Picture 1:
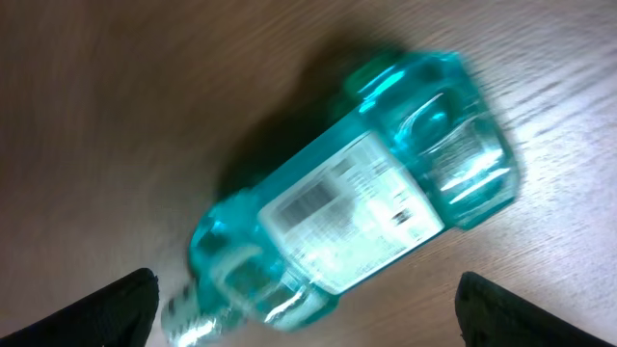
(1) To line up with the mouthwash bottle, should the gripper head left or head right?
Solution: right
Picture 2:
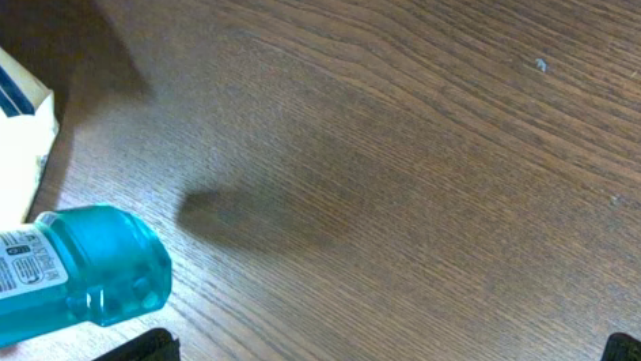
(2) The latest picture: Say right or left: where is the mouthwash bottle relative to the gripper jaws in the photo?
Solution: left
